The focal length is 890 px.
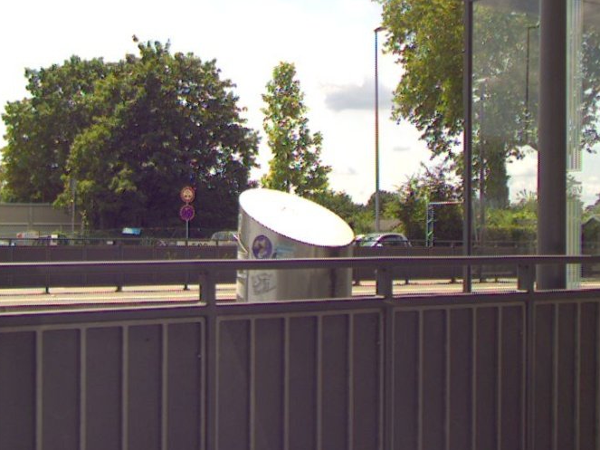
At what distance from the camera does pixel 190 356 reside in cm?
1048

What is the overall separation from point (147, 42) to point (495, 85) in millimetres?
33626

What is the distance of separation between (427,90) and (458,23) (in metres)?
38.8

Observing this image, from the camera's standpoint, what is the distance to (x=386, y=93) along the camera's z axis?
47656 mm

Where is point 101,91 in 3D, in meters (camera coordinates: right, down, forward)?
(-14.68, -9.50, 64.52)

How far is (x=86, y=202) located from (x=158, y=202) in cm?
538

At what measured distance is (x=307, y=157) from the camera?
37.8 meters

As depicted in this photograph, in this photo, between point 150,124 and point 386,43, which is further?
point 150,124

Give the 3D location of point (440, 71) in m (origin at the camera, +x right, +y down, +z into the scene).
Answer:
(5.76, -6.22, 38.78)

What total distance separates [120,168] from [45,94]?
1804 cm

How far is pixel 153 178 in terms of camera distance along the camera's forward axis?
60.2 meters

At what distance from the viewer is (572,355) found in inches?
144

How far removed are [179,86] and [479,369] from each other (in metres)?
62.4

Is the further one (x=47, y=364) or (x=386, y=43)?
(x=386, y=43)

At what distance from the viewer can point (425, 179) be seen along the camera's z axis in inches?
1827

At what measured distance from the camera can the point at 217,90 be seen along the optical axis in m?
65.0

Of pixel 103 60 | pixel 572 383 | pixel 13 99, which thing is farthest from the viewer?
pixel 13 99

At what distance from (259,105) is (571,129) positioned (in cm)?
3463

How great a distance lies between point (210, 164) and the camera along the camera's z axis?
211ft

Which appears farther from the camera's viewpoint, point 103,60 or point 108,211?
point 103,60

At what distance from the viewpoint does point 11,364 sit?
30.0 feet

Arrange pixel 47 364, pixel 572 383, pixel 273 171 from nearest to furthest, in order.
pixel 572 383
pixel 47 364
pixel 273 171

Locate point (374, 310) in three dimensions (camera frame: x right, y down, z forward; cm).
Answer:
(24, 27, 306)
